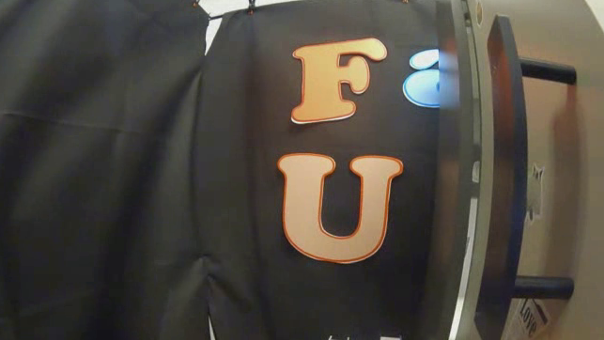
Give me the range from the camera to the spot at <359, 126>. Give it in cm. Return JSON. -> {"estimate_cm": 78.2}
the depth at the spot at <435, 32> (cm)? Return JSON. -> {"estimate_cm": 79.6}
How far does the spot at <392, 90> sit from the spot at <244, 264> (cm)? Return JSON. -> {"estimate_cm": 68.2}
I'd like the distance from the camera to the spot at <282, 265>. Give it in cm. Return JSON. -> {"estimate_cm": 77.9}
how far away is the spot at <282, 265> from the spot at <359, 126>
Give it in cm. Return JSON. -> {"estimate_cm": 47.3}
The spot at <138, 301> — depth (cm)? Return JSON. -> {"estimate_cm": 58.7}
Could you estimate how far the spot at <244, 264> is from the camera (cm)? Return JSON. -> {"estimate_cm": 79.4}
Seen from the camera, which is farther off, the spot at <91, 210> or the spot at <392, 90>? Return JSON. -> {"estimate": "spot at <392, 90>"}
